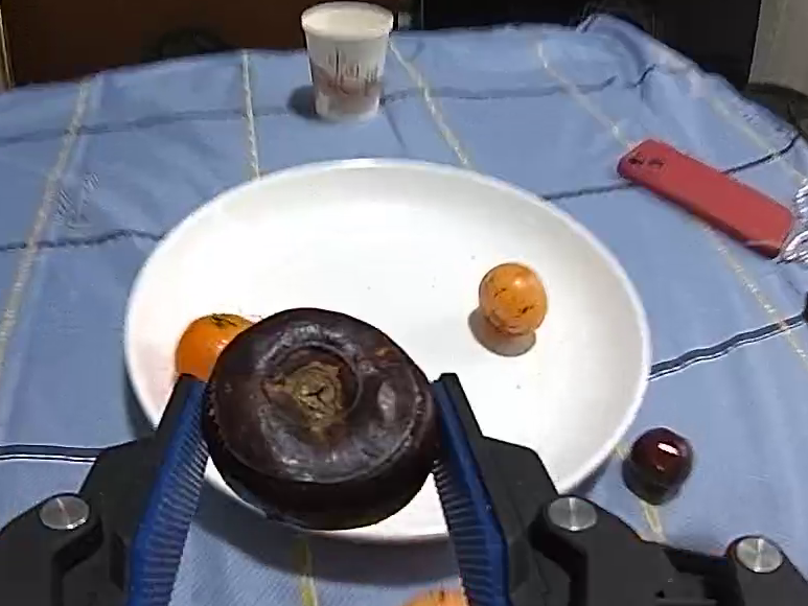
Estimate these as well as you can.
the paper cup how wide
A: 3.1 cm B: 5.9 cm C: 1.6 cm
-> B
the dark brown fruit located at (322, 415) how wide
A: 1.0 cm B: 1.9 cm C: 0.5 cm D: 3.7 cm
-> D
Checking: how far is the dark brown fruit located at (322, 415) from my camera right now?
A: 19.7 cm B: 5.3 cm C: 38.0 cm D: 10.2 cm
-> D
Camera distance of the white plate?
A: 18.0 cm B: 38.7 cm
-> B
